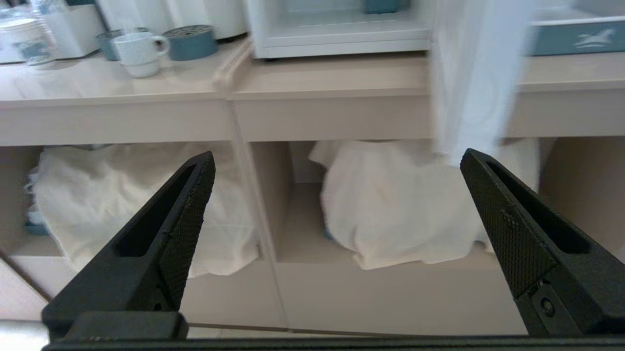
The scene depth at the surface at (310,216) is 38.5 inches.
Seen from the camera, the surface at (381,49) lies at a depth of 24.6 inches.
Of the surface at (58,30) and the surface at (160,87), the lower depth value goes to the surface at (160,87).
Measured from the camera, the closer of the surface at (343,33) and the surface at (167,27) is the surface at (343,33).
